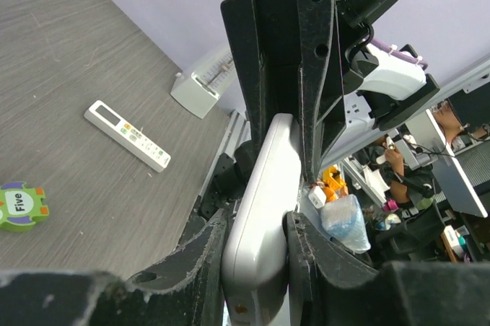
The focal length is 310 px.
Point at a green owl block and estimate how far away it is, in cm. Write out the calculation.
Position in the image: (6, 207)
Endpoints: (3, 184), (5, 229)
Size in pixels = √((5 − 3)² + (229 − 184)²) = 45 px
Actual size ≈ 4.9 cm
Depth = focal length × actual size ÷ size in pixels = 310 × 4.9 ÷ 45 = 33.8 cm
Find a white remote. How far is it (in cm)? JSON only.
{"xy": [99, 115], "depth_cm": 48.8}
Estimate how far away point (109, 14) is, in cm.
66.8
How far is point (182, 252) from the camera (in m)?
0.090
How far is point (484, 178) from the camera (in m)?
4.490
